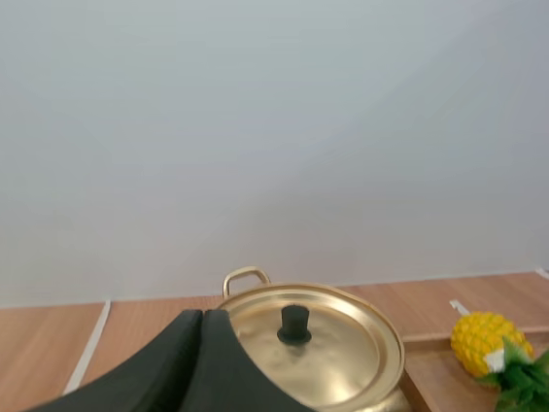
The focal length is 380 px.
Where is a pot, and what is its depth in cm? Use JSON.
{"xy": [321, 342], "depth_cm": 30.3}
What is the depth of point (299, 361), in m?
0.285
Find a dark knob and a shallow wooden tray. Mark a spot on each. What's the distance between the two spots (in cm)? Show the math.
Dark knob: at (292, 332), depth: about 30.0 cm
Shallow wooden tray: at (453, 407), depth: about 32.0 cm
Gap in the image plane: about 15.7 cm
Depth gap = 32.0 - 30.0 = 2.0 cm
Distance = sqrt(gap in the image plane^2 + depth gap^2) = sqrt(15.7^2 + 2.0^2) = 15.8 cm
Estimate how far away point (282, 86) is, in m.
0.423
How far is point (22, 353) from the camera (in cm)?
42.2
